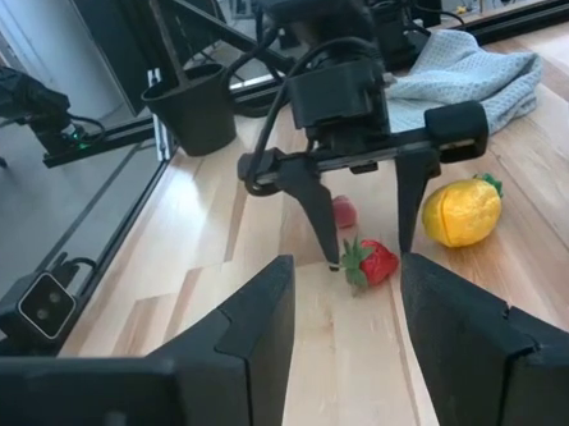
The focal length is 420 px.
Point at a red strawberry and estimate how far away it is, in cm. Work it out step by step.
Pixel: (368, 260)
Edge pixels: (370, 239), (370, 285)
Span in the image = 285 - 239 = 46 px
Real span ~ 3.3 cm
Depth = focal length * real span / span in the image = 420 * 3.3 / 46 = 30.1 cm
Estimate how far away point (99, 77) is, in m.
3.630
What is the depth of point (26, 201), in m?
3.066
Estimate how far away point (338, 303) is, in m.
0.298
